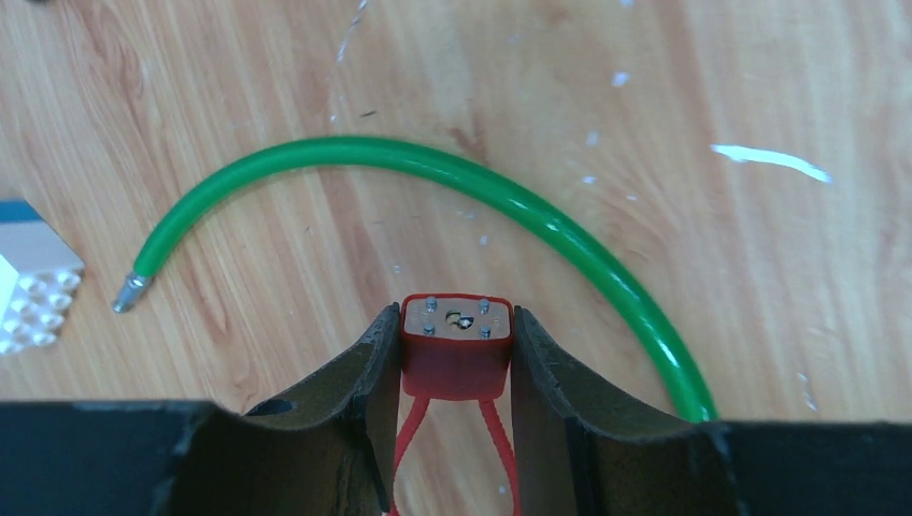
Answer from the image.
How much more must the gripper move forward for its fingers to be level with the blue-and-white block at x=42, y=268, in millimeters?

roughly 70 millimeters

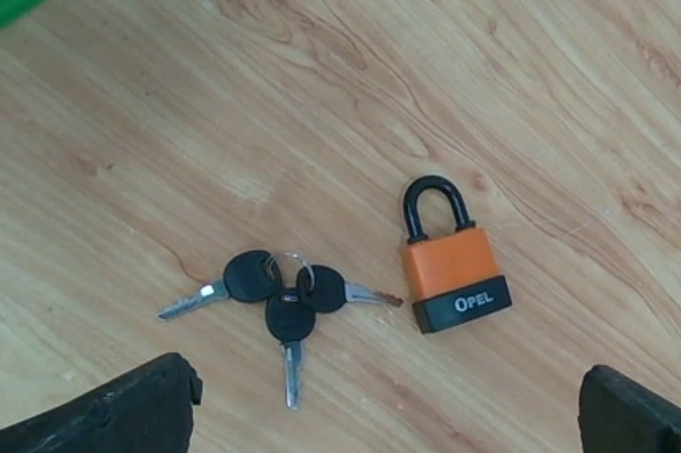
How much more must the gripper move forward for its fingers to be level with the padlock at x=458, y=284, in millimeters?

roughly 126 millimeters

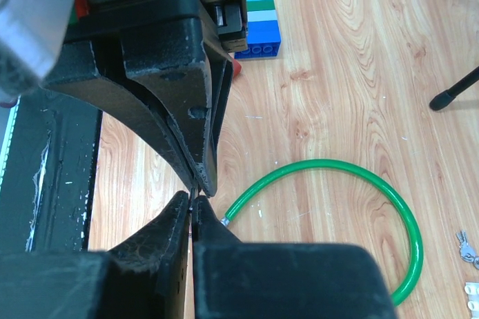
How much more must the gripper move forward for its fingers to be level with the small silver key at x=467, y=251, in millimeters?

roughly 59 millimeters

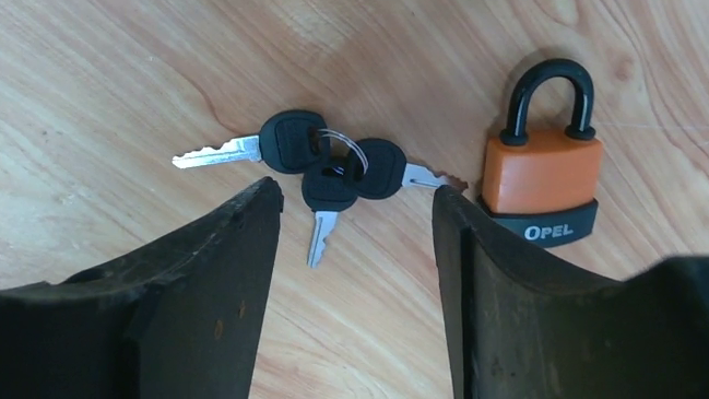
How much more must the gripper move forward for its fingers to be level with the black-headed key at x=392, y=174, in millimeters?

roughly 18 millimeters

